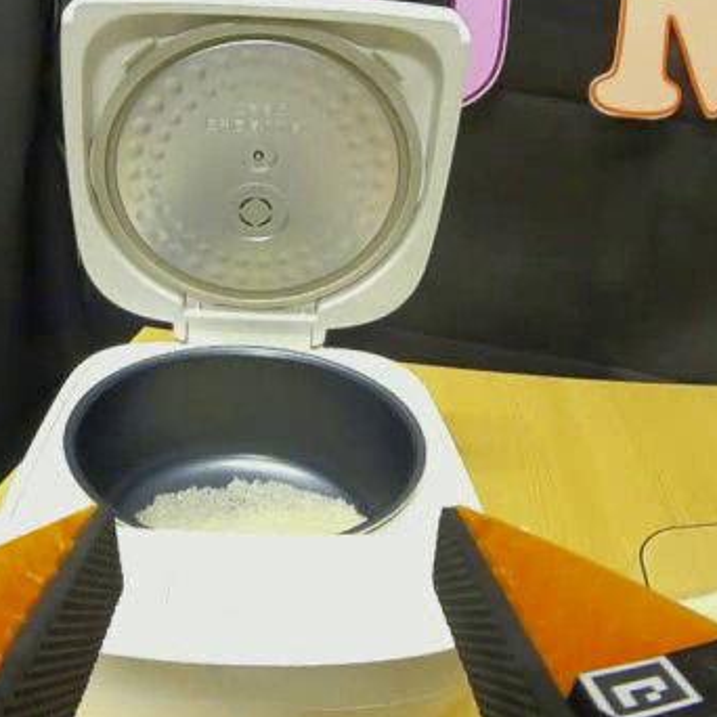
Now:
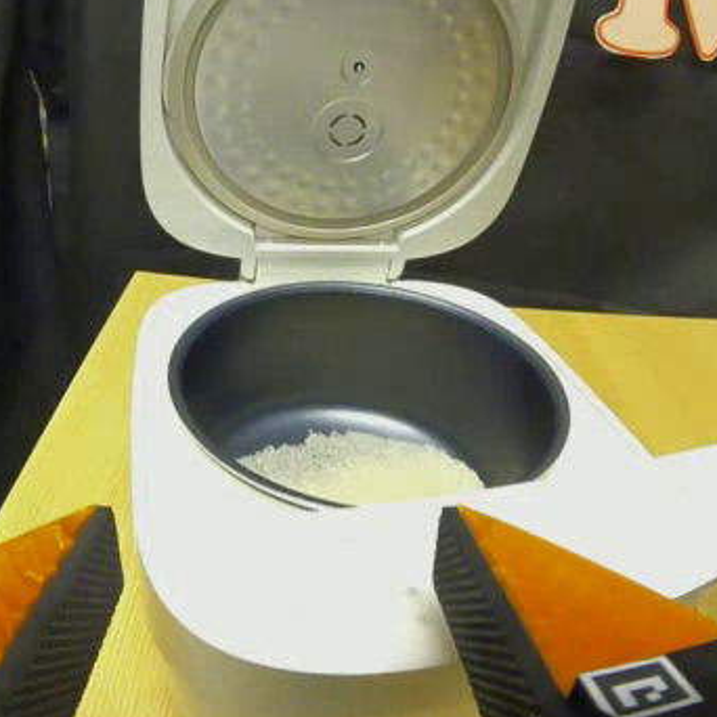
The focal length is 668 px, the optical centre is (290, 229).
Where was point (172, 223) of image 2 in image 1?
[111, 291]
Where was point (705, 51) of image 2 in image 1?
[710, 108]
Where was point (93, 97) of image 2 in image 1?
hidden
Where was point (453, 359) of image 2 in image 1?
[347, 419]
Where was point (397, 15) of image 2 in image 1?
[289, 107]
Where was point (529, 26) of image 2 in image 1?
[424, 109]
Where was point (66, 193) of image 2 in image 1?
hidden
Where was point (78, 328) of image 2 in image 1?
hidden
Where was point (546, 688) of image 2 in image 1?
on the gripper
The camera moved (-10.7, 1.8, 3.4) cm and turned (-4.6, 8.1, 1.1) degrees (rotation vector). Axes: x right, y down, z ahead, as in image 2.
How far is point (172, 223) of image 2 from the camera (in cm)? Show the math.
In image 1: (111, 291)
Lens distortion: too large to triangulate
Depth by eye ≈ 36.3 cm
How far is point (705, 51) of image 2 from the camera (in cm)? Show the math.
In image 1: (710, 108)
Lens distortion: too large to triangulate
Depth by eye ≈ 64.8 cm
